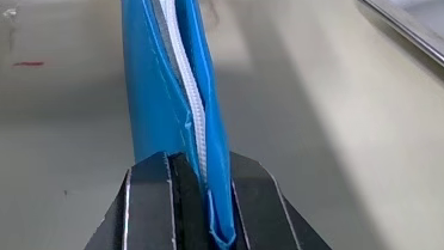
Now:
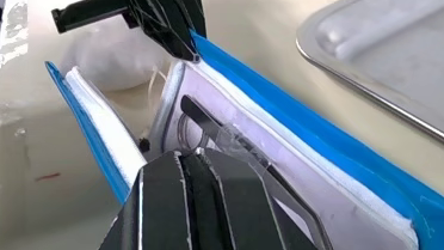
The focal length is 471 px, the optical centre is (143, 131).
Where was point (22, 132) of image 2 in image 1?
[12, 13]
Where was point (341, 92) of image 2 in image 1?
[384, 43]
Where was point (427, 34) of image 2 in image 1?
out of view
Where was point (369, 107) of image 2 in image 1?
[413, 64]
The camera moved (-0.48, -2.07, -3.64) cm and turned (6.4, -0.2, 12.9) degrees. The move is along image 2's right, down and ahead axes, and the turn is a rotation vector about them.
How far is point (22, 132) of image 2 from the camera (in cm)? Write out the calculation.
Same point in image 1: (12, 13)
Lens distortion: small
Corrected for the turn = (12, 13) rotated by (-6.4, 0.2, -12.9) degrees = (-1, 98)
Shift in y = 98 - 132 = -34 px
Pixels from centre = 98 - 131 = -33 px
Depth = (focal length * move down - pixels from centre * move ahead) / shift = (471 * (-2.07) - (-33) * (-3.64)) / (-34) = (-974.97 - 120.12) / (-34) = -1095.09 / (-34) = 32.2 cm
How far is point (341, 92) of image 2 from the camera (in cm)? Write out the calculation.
Same point in image 1: (384, 43)
Lens distortion: small
Corrected for the turn = (384, 43) rotated by (-6.4, 0.2, -12.9) degrees = (362, 46)
Shift in y = 46 - 92 = -46 px
Pixels from centre = 46 - 131 = -85 px
Depth = (focal length * move down - pixels from centre * move ahead) / shift = (471 * (-2.07) - (-85) * (-3.64)) / (-46) = (-974.97 - 309.4) / (-46) = -1284.37 / (-46) = 27.9 cm
